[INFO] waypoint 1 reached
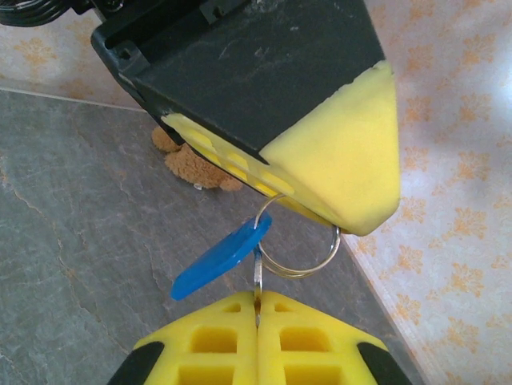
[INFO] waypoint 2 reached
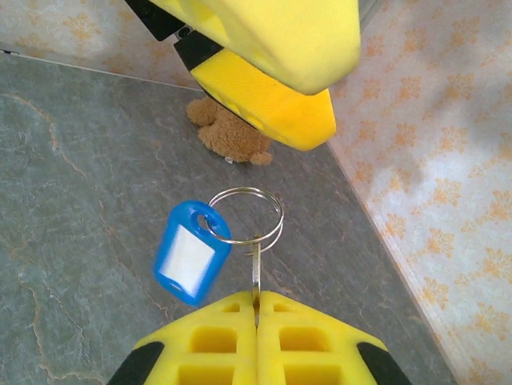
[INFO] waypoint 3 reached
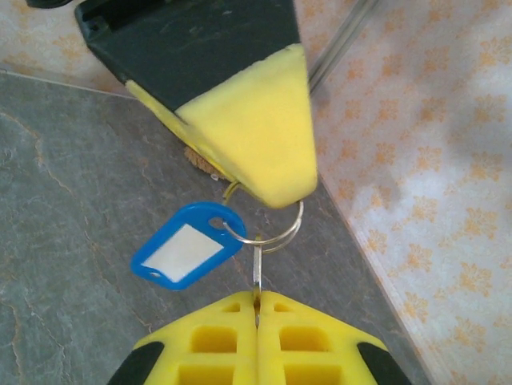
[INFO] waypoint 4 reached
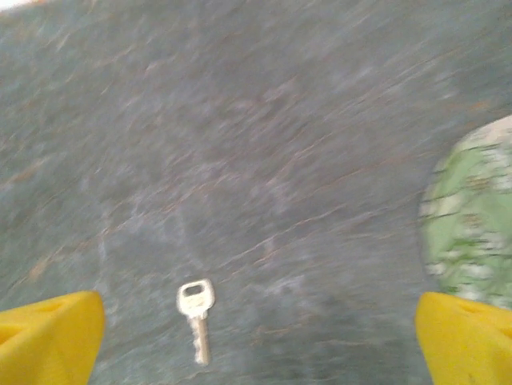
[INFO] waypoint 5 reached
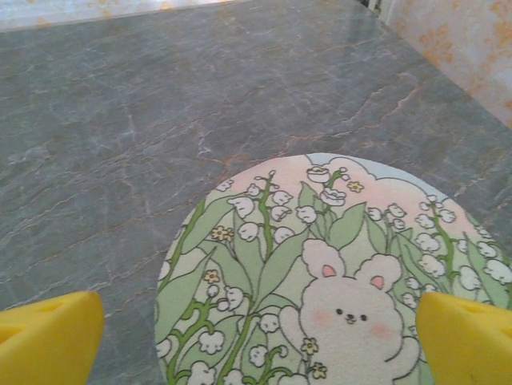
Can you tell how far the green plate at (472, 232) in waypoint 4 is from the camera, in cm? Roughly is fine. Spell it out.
nineteen centimetres
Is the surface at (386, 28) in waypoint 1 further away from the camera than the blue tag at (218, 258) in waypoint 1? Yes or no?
yes
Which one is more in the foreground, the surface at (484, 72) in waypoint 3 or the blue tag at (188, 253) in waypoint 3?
the blue tag at (188, 253) in waypoint 3
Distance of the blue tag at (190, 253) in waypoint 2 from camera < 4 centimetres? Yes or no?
no
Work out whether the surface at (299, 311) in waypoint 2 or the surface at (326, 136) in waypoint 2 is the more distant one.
the surface at (326, 136) in waypoint 2
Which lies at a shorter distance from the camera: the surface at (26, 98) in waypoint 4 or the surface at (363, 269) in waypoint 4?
the surface at (363, 269) in waypoint 4
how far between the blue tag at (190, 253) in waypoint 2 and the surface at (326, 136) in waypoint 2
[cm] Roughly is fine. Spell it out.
seven centimetres
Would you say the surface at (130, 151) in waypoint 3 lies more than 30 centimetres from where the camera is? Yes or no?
yes
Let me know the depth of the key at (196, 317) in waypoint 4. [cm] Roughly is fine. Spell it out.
twenty-one centimetres
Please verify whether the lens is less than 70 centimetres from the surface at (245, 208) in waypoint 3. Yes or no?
yes
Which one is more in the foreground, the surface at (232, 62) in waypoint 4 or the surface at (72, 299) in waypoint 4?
the surface at (72, 299) in waypoint 4
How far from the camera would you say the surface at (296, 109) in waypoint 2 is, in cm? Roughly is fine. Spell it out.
twelve centimetres
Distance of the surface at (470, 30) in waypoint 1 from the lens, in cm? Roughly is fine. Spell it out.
fifty-two centimetres
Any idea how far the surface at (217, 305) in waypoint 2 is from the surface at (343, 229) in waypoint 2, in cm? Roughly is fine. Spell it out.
fifty-eight centimetres
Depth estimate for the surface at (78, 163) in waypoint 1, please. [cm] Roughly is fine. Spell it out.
forty-eight centimetres
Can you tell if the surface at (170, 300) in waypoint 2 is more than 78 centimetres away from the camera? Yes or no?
no
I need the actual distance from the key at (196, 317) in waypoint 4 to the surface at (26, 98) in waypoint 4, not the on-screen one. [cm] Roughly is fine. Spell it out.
thirty-one centimetres
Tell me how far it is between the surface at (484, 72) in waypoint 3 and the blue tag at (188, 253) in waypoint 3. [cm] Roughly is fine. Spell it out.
sixty-three centimetres
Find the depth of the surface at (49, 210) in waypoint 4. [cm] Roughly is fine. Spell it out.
twenty-eight centimetres
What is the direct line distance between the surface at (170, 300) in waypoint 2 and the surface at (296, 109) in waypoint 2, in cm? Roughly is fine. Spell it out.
thirty-four centimetres
